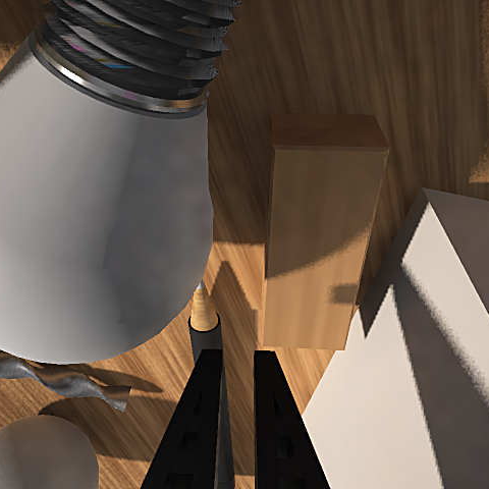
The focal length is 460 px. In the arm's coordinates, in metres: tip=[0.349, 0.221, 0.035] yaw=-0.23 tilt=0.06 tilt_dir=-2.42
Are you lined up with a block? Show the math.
Block: pixel (318, 225)
Where the gripper would land: (244, 252)
Error right in the picture ≈ 0.014 m
Error up in the picture ≈ 0.020 m
Picture right, in the arm's axes = (cos(yaw), sin(yaw)) = (cos(-0.23), sin(-0.23)) = (0.974, -0.228)
Picture up, in the arm's axes = (-sin(yaw), cos(yaw)) = (0.228, 0.974)
Move = error right × picture right + error up × picture up = 0.014 × (0.974, -0.228) + 0.020 × (0.228, 0.974) = (0.018, 0.016) m
Target = tip + move = (0.349, 0.221) + (0.018, 0.016) = (0.367, 0.237) m
Distance to move = √(0.018² + 0.016²) = 0.024 m
Lined up (within 0.02 m)? 0.024 ≥ 0.02, so no
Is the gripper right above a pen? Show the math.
Pen: pixel (211, 338)
Where the gripper would land: (244, 252)
Error right in the picture ≈ -0.009 m
Error up in the picture ≈ -0.024 m
Picture right, in the arm's axes = (cos(yaw), sin(yaw)) = (cos(-0.23), sin(-0.23)) = (0.974, -0.228)
Picture up, in the arm's axes = (-sin(yaw), cos(yaw)) = (0.228, 0.974)
Move = error right × picture right + error up × picture up = -0.009 × (0.974, -0.228) + (-0.024) × (0.228, 0.974) = (-0.014, -0.021) m
Target = tip + move = (0.349, 0.221) + (-0.014, -0.021) = (0.335, 0.200) m
Distance to move = √((-0.014)² + (-0.021)²) = 0.025 m
Lined up (within 0.02 m)? 0.025 ≥ 0.02, so no
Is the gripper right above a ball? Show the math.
Ball: pixel (35, 457)
Where the gripper would land: (244, 252)
Error right in the picture ≈ -0.063 m
Error up in the picture ≈ -0.064 m
Picture right, in the arm's axes = (cos(yaw), sin(yaw)) = (cos(-0.23), sin(-0.23)) = (0.974, -0.228)
Picture up, in the arm's axes = (-sin(yaw), cos(yaw)) = (0.228, 0.974)
Move = error right × picture right + error up × picture up = -0.063 × (0.974, -0.228) + (-0.064) × (0.228, 0.974) = (-0.076, -0.048) m
Target = tip + move = (0.349, 0.221) + (-0.076, -0.048) = (0.273, 0.173) m
Distance to move = √((-0.076)² + (-0.048)²) = 0.090 m
Lined up (within 0.02 m)? 0.090 ≥ 0.02, so no
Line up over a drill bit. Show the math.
Drill bit: pixel (0, 363)
Where the gripper would land: (244, 252)
Error right in the picture ≈ -0.075 m
Error up in the picture ≈ -0.043 m
Picture right, in the arm's axes = (cos(yaw), sin(yaw)) = (cos(-0.23), sin(-0.23)) = (0.974, -0.228)
Picture up, in the arm's axes = (-sin(yaw), cos(yaw)) = (0.228, 0.974)
Move = error right × picture right + error up × picture up = -0.075 × (0.974, -0.228) + (-0.043) × (0.228, 0.974) = (-0.083, -0.025) m
Target = tip + move = (0.349, 0.221) + (-0.083, -0.025) = (0.266, 0.196) m
Distance to move = √((-0.083)² + (-0.025)²) = 0.087 m
Lined up before the move (within 0.02 m)? 0.087 ≥ 0.02, so no
